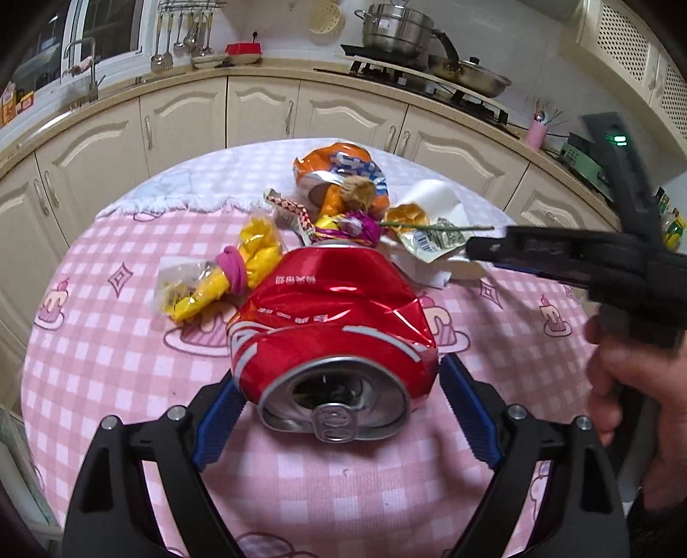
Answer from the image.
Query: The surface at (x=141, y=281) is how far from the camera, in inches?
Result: Somewhere near 5.9 in.
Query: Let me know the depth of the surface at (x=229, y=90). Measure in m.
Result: That's 0.838 m.
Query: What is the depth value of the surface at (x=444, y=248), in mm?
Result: The camera is 183 mm from the surface at (x=444, y=248).
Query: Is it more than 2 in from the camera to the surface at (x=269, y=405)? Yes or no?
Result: Yes.
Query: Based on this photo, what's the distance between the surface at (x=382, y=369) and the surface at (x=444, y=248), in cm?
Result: About 13.0 cm.
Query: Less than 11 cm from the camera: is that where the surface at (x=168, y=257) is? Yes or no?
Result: No.
